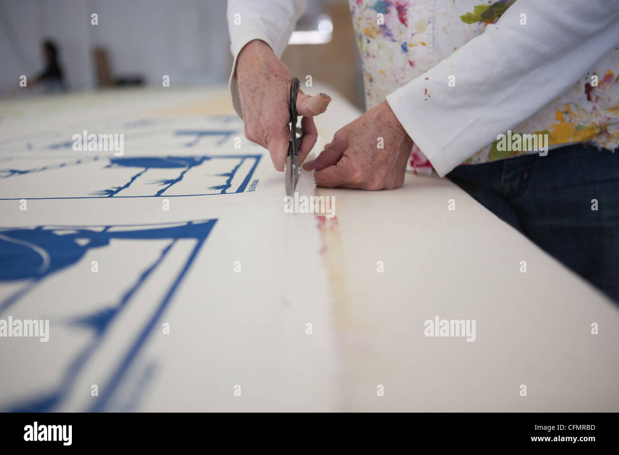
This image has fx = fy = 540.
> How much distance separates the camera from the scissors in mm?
698
